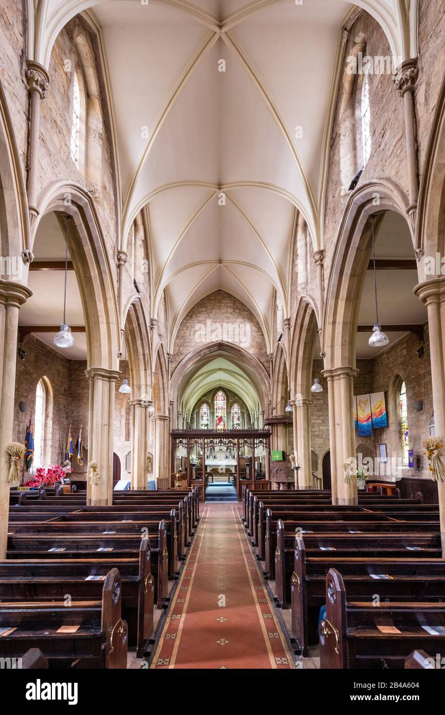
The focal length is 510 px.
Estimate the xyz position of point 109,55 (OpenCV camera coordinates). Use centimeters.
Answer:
(-248, -661, 1110)

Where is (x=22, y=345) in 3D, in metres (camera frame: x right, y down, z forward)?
(-7.21, -0.44, 18.33)

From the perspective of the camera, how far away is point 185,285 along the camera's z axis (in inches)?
915

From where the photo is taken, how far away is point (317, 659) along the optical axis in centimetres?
496

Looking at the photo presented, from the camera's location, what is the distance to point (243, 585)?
25.5ft

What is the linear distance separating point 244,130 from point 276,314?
1045cm

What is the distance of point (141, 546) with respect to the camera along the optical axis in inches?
203

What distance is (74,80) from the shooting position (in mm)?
10383

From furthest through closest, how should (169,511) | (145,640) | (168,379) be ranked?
(168,379) > (169,511) > (145,640)

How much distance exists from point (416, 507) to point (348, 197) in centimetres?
660

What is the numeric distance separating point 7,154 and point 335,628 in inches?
251

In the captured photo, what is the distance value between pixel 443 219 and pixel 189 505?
888cm

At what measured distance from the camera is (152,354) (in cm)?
1853

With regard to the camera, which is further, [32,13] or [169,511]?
[169,511]

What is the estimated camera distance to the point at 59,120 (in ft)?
29.0

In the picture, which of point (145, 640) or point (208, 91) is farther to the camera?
point (208, 91)

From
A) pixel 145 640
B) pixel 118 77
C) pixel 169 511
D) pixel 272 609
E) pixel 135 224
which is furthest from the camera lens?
pixel 135 224

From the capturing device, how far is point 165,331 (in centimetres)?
2359

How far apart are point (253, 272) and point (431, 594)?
61.1 feet

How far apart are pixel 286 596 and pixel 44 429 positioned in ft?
55.4

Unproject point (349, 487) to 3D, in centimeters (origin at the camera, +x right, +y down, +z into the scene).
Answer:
(288, 296, 1152)

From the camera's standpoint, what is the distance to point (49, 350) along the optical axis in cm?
2150

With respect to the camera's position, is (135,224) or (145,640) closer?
(145,640)
